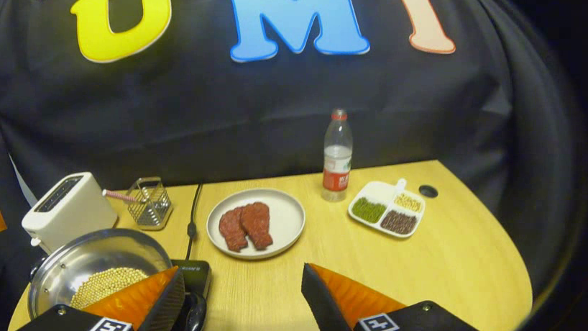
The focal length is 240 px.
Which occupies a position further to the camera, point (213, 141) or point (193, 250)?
point (213, 141)

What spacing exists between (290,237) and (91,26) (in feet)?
2.418

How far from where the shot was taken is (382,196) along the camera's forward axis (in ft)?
1.718

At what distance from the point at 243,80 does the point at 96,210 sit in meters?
0.488

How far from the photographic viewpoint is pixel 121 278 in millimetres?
240

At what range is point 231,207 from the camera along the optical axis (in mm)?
509

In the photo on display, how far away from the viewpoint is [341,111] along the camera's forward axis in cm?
47.0

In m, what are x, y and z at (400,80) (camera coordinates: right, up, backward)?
(0.305, 0.258, -0.548)

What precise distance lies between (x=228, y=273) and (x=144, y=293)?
31.8 cm

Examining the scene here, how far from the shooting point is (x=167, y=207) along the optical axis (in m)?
0.495

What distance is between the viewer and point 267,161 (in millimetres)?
631

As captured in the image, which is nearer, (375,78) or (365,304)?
(365,304)

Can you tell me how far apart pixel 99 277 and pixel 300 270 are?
1.157 feet

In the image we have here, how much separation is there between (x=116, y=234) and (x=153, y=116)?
14.23 inches

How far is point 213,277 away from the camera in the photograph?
0.354m

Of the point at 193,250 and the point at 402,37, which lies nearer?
the point at 193,250

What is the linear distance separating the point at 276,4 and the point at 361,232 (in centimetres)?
60.3

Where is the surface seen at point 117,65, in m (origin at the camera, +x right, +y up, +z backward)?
(-0.405, 0.292, -0.388)

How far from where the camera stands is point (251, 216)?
1.518 ft

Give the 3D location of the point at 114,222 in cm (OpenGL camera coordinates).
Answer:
(-43.0, -15.9, -41.9)

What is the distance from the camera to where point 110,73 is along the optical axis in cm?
38.9
